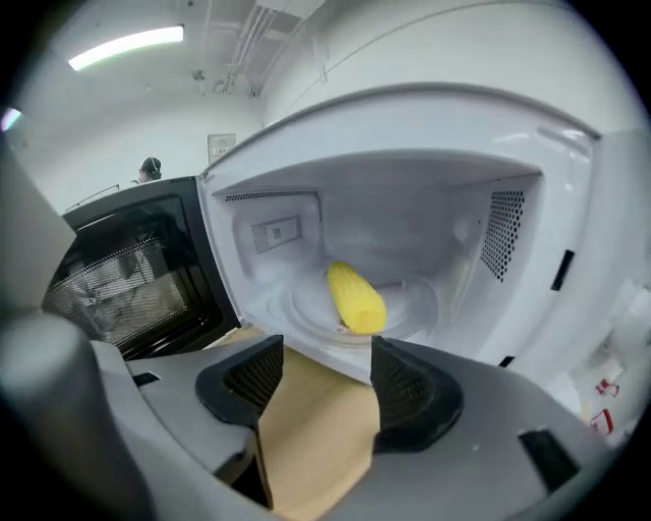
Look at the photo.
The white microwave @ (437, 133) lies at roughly 5 cm from the camera.
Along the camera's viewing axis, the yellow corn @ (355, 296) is 16 cm out.
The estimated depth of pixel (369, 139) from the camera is 6 cm.
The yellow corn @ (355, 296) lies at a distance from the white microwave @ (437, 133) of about 15 cm.
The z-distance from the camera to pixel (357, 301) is 15 cm.
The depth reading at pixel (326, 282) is 29 cm.
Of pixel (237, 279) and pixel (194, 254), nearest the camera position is pixel (194, 254).
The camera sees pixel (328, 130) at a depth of 7 cm.
